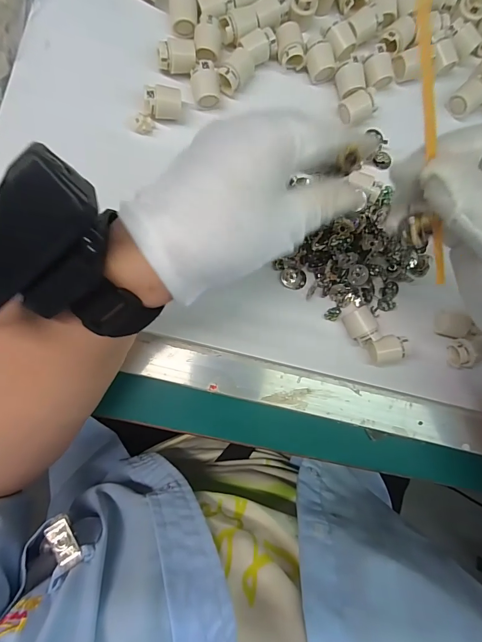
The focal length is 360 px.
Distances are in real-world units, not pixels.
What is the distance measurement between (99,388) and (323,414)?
5.92 inches

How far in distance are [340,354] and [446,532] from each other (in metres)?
1.138

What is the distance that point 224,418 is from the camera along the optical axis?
1.298 feet

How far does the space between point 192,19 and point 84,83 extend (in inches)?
3.74

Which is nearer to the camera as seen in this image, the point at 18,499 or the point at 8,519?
the point at 8,519

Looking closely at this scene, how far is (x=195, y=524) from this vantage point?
0.685ft

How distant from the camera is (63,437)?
0.726 feet

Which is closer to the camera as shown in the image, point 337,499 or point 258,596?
point 258,596

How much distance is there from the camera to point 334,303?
27.4 cm

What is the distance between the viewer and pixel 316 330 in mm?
275

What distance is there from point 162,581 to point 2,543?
0.093 metres

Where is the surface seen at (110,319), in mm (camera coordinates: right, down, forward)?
(-60, -1, 165)

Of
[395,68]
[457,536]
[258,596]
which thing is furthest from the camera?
[457,536]

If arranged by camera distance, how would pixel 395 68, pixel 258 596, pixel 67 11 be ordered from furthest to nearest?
1. pixel 395 68
2. pixel 67 11
3. pixel 258 596

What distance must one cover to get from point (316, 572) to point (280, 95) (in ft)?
1.099

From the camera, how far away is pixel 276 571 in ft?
0.625

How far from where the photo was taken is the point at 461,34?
282 millimetres

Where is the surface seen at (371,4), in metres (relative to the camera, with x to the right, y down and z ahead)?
(0.103, -0.249, 0.280)

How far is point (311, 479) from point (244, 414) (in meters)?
0.116

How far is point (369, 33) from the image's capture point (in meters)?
0.279

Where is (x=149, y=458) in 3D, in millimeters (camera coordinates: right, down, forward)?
(-81, 122, 315)

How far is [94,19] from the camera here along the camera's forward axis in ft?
0.873

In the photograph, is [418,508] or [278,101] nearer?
[278,101]
